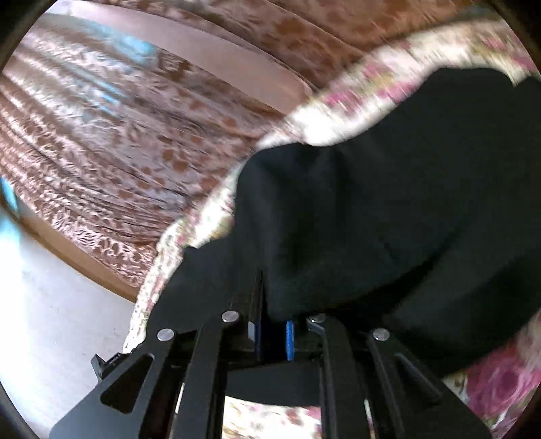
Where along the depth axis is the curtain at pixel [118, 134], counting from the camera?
About 17.5 in.

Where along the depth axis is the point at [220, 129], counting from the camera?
About 20.0 in.

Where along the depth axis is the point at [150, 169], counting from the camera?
About 21.8 in.

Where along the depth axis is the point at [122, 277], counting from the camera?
About 33.7 in.

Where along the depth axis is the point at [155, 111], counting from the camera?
About 17.0 in.

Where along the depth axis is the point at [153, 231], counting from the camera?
About 30.9 in.

